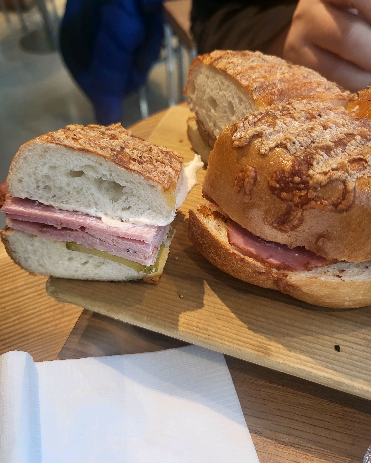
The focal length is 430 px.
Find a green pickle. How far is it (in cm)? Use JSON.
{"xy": [118, 259], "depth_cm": 23.6}
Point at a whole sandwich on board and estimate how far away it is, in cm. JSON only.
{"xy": [246, 90], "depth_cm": 27.0}
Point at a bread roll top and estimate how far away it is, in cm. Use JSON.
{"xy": [100, 175], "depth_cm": 21.9}
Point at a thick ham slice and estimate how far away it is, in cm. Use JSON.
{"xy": [86, 229], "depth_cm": 23.0}
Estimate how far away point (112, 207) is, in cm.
22.8
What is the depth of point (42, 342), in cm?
24.6
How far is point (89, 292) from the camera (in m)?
0.242
